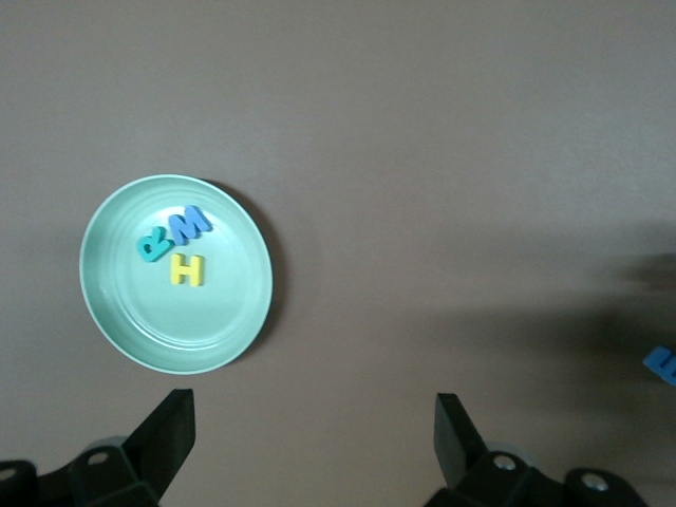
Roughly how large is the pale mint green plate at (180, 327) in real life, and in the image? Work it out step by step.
True span ≈ 19.8 cm
Opposite edges: (175, 175), (175, 373)
Apparent span = 373 - 175 = 198 px
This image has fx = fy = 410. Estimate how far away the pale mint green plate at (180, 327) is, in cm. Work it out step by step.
Depth = focal length · true span / apparent span = 410 · 19.8 / 198 = 41.0 cm
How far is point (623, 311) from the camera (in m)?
0.383
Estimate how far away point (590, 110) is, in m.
0.363
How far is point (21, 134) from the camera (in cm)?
42.6
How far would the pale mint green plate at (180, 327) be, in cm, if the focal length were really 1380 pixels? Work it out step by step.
Depth = focal length · true span / apparent span = 1380 · 19.8 / 198 = 138.0 cm
